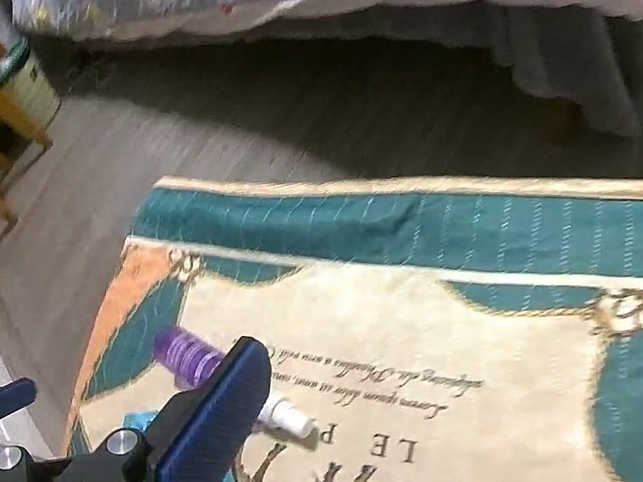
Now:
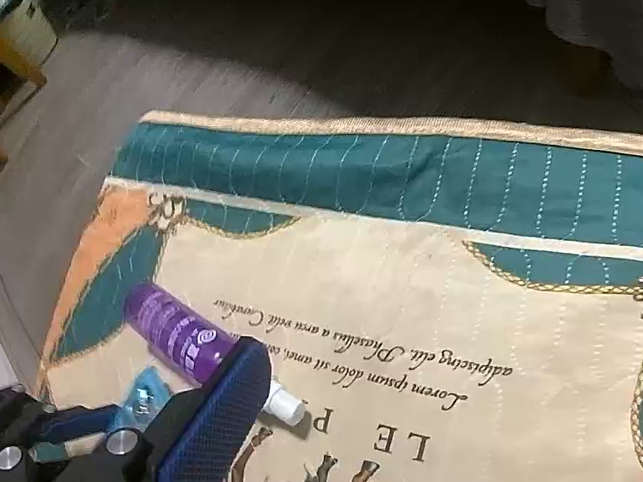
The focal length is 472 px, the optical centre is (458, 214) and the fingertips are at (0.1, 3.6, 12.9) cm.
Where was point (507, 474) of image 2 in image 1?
[484, 470]
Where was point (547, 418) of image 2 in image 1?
[514, 421]
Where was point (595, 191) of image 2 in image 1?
[548, 230]
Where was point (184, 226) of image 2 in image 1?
[202, 278]
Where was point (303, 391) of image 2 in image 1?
[311, 410]
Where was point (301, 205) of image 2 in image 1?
[303, 256]
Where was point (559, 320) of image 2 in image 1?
[521, 340]
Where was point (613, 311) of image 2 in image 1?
[566, 329]
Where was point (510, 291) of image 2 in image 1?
[479, 318]
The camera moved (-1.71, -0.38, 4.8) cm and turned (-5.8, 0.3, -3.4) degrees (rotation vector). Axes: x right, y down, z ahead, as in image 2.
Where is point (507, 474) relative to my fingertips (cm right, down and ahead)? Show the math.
In image 1: (484, 470)
Lens distortion: large, but it has little effect on this depth
Without the rotation = (484, 470) rotated by (5.8, -0.3, 3.4) degrees = (467, 412)
Disparity in y = 412 - 474 = -62 px
Pixels from centre = 412 - 214 = 198 px
Depth = (focal length · move down - pixels from centre · move ahead) / disparity = (472 · (-0.38) - 198 · 4.8) / (-62) = (-179.36 - 950.4) / (-62) = -1129.76 / (-62) = 18.2 cm
Right of the camera ≈ 2.2 cm
Down from the camera ≈ 11.3 cm
Offset = (right, down, depth) - fingertips = (2.2, 11.3, 18.2) - (0.1, 3.6, 12.9) = (2.1, 7.7, 5.3) cm
Would closing now pinch that exact spot? no
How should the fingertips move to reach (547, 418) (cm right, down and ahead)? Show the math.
In image 1: (514, 421)
Lens distortion: large, but it has little effect on this depth
Without the rotation = (514, 421) rotated by (5.8, -0.3, 3.4) degrees = (499, 369)
Disparity in y = 369 - 418 = -49 px
Pixels from centre = 369 - 214 = 155 px
Depth = (focal length · move down - pixels from centre · move ahead) / disparity = (472 · (-0.38) - 155 · 4.8) / (-49) = (-179.36 - 744) / (-49) = -923.36 / (-49) = 18.8 cm
Right of the camera ≈ 3.9 cm
Down from the camera ≈ 8.8 cm
Offset = (right, down, depth) - fingertips = (3.9, 8.8, 18.8) - (0.1, 3.6, 12.9) = (3.8, 5.2, 5.9) cm
Would closing now pinch that exact spot? no
